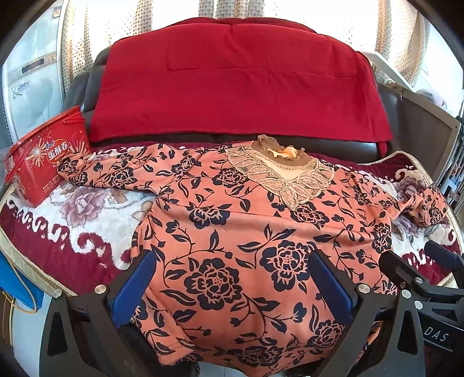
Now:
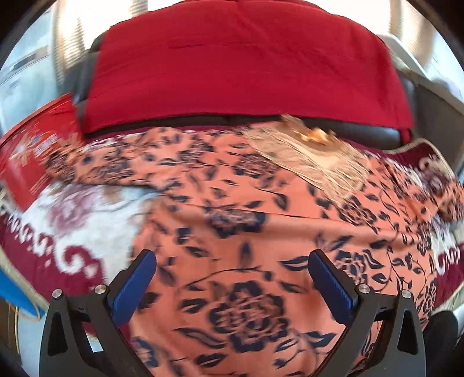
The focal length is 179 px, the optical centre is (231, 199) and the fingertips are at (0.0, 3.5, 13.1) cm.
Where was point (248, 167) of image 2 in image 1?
[223, 178]
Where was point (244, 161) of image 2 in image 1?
[221, 174]
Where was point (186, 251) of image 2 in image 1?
[173, 237]
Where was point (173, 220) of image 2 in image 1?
[165, 215]
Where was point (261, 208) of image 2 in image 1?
[228, 209]
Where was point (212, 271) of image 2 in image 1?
[190, 251]
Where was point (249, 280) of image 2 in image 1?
[215, 257]
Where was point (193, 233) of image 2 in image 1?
[178, 225]
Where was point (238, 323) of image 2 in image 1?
[205, 287]
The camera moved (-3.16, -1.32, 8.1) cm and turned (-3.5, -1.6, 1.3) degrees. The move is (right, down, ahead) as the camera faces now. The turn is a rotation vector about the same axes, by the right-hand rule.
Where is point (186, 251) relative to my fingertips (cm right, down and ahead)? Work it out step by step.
In image 1: (173, 237)
Lens distortion: small
With the camera's turn undone = (173, 237) rotated by (3.5, 1.6, -1.3) degrees = (180, 227)
Parallax in y = 227 - 251 = -24 px
Pixels from centre = 227 - 199 = 28 px
Depth = (focal length · move down - pixels from centre · move ahead) / parallax = (179 · (-1.32) - 28 · 8.1) / (-24) = (-236.28 - 226.8) / (-24) = -463.08 / (-24) = 19.3 cm
Right of the camera ≈ -5.1 cm
Down from the camera ≈ 5.9 cm
Offset = (right, down, depth) - fingertips = (-5.1, 5.9, 19.3) - (0.0, 3.5, 13.1) = (-5.1, 2.4, 6.2) cm
Would closing now pinch that exact spot? no
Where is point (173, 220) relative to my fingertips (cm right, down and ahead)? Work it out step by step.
In image 1: (165, 215)
Lens distortion: too large to triangulate
Estimated depth ≈ 21.5 cm
Right of the camera ≈ -7.3 cm
Down from the camera ≈ 2.6 cm
Offset = (right, down, depth) - fingertips = (-7.3, 2.6, 21.5) - (0.0, 3.5, 13.1) = (-7.3, -0.9, 8.4) cm
Would closing now pinch that exact spot? no
